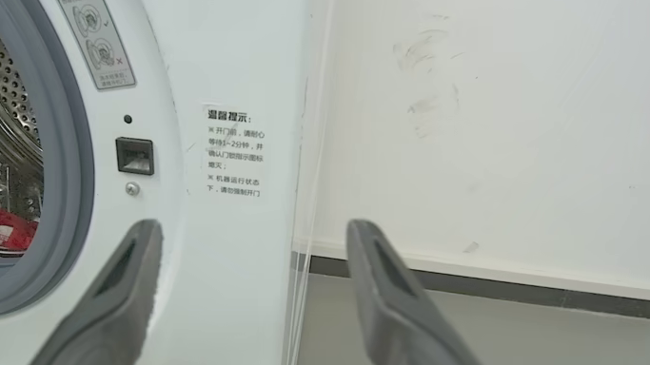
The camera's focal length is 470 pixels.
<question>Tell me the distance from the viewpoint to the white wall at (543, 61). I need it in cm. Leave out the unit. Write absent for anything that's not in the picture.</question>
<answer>78.6</answer>
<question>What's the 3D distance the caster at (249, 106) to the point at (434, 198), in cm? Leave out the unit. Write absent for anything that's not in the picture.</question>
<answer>absent</answer>
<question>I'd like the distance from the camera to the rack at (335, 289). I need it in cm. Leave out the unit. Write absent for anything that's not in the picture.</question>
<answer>absent</answer>
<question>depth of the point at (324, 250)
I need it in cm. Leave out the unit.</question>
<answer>94.9</answer>
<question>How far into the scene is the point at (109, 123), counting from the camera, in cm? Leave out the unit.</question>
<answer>25.8</answer>
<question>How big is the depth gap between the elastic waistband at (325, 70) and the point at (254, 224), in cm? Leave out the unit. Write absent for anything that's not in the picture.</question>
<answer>absent</answer>
